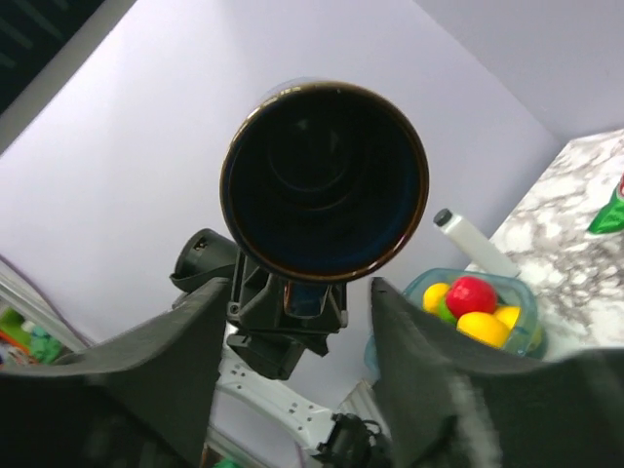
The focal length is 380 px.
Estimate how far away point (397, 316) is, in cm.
10.1
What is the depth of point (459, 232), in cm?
68.6
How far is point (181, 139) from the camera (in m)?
0.808
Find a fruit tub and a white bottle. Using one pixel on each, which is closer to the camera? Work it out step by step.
Fruit tub: pixel (525, 338), depth ≈ 49.5 cm
White bottle: pixel (469, 239), depth ≈ 68.9 cm
Depths: 49.5 < 68.9
Closer: fruit tub
